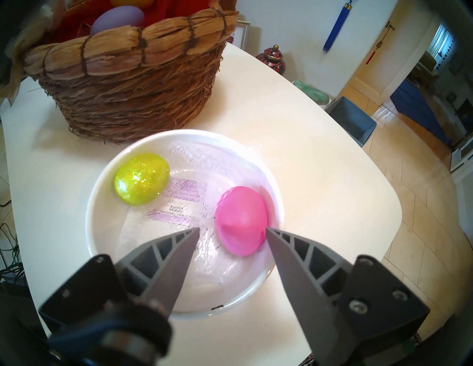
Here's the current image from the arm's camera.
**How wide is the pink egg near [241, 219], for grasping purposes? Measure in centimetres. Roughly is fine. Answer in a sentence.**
The pink egg near [241, 219] is roughly 4 centimeters across.

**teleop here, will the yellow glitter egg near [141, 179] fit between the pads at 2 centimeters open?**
nope

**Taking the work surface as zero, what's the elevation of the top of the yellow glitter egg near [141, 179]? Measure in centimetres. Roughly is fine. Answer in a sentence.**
The top of the yellow glitter egg near [141, 179] is 5 centimeters above the work surface.

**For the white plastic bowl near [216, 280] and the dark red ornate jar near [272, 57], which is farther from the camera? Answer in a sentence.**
Ranking the white plastic bowl near [216, 280] and the dark red ornate jar near [272, 57] by depth, the farther comes out as the dark red ornate jar.

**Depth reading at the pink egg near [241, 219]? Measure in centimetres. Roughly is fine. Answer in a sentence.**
Measured from the camera, the pink egg near [241, 219] is 12 centimeters away.

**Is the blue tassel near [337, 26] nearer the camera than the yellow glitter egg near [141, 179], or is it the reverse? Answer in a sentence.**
Comparing the blue tassel near [337, 26] and the yellow glitter egg near [141, 179], the smaller distance from the camera belongs to the yellow glitter egg.

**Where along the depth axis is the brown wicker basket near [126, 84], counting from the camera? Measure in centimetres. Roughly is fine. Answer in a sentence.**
The depth of the brown wicker basket near [126, 84] is 13 centimeters.

